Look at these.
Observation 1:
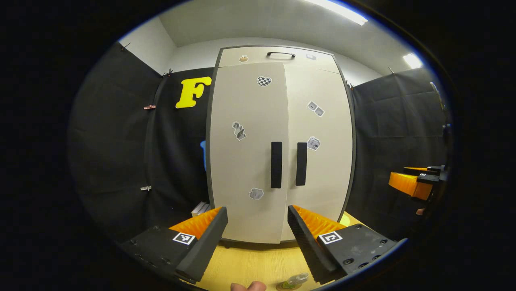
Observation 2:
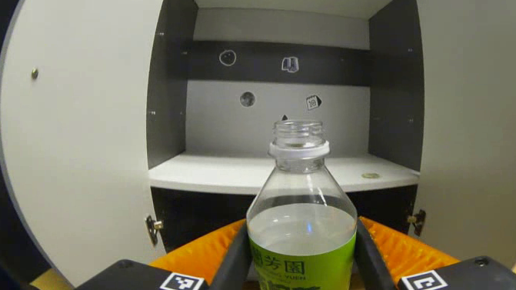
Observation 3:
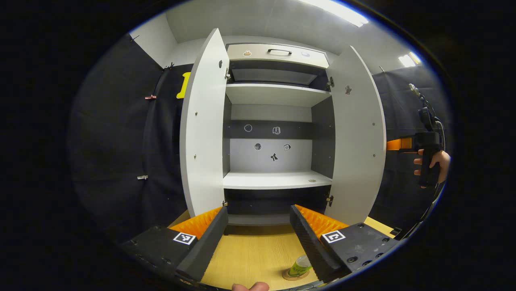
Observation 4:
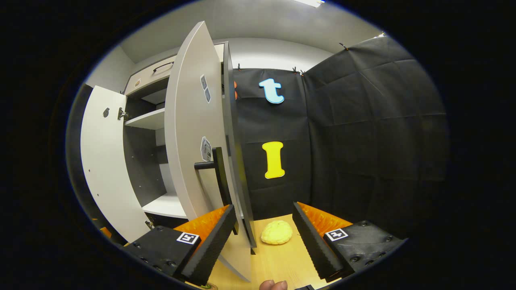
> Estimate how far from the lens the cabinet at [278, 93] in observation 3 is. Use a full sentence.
The scene depth at the cabinet at [278, 93] in observation 3 is 55.1 centimetres.
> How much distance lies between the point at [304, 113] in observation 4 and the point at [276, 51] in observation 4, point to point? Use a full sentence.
Measured point to point, the point at [304, 113] in observation 4 and the point at [276, 51] in observation 4 are 97.8 centimetres apart.
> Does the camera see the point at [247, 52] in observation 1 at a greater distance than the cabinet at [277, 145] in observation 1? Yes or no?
Yes
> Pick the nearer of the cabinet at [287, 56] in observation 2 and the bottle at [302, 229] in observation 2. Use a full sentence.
Between the cabinet at [287, 56] in observation 2 and the bottle at [302, 229] in observation 2, the one more in the foreground is the bottle.
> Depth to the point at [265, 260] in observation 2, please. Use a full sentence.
From the lens, the point at [265, 260] in observation 2 is about 11.8 centimetres away.
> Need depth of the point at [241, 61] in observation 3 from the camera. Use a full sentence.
The point at [241, 61] in observation 3 appears at a camera distance of 47.2 centimetres.
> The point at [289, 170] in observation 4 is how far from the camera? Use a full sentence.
In camera coordinates, the point at [289, 170] in observation 4 has a depth of 103.2 centimetres.
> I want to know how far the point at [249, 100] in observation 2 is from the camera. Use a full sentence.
The point at [249, 100] in observation 2 lies at roughly 59.8 centimetres from the camera.
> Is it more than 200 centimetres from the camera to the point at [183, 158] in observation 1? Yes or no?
No
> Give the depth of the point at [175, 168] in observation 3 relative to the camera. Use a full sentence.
The z-distance from the camera to the point at [175, 168] in observation 3 is 86.2 centimetres.
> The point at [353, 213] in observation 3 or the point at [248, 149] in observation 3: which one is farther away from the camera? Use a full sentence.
Between the point at [353, 213] in observation 3 and the point at [248, 149] in observation 3, the more distant from the lens is the point at [248, 149] in observation 3.
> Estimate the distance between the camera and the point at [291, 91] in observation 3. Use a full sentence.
In camera coordinates, the point at [291, 91] in observation 3 has a depth of 52.4 centimetres.
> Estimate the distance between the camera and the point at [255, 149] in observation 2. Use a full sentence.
The scene depth at the point at [255, 149] in observation 2 is 61.9 centimetres.
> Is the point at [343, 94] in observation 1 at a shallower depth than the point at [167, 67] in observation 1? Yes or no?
Yes
